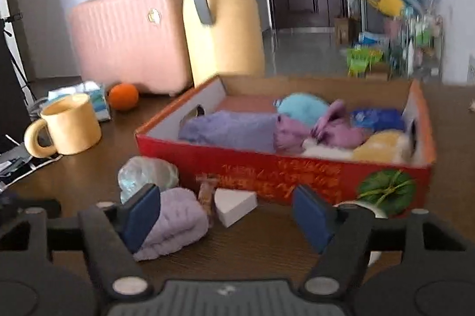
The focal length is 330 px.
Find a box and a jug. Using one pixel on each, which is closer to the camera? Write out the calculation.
Box: at (271, 174), depth ≈ 31.6 cm
Jug: at (223, 16), depth ≈ 52.5 cm
Depths: 31.6 < 52.5
Answer: box
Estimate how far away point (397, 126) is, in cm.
40.5
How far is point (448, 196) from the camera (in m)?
0.30
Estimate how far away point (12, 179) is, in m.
0.44
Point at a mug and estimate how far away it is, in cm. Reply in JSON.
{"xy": [69, 124], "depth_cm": 49.3}
